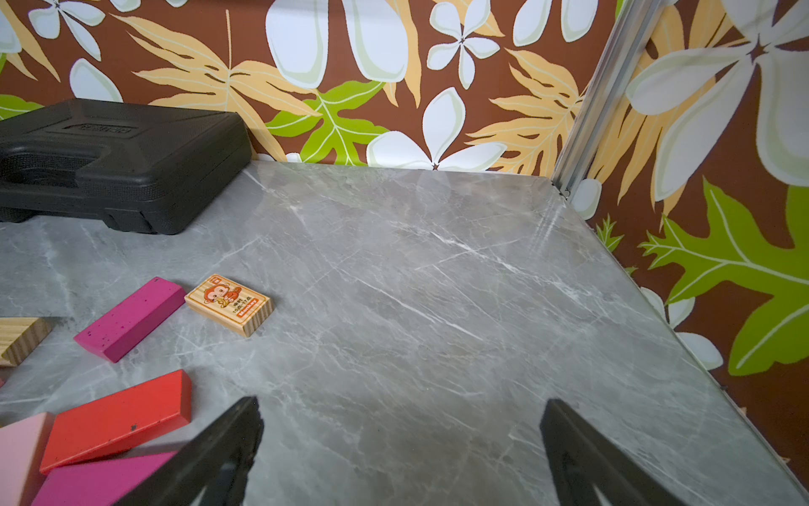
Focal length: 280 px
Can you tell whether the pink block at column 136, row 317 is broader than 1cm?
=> yes
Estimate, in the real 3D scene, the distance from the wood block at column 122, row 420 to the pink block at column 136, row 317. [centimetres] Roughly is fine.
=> 7cm
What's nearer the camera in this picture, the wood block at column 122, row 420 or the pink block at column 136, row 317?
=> the wood block
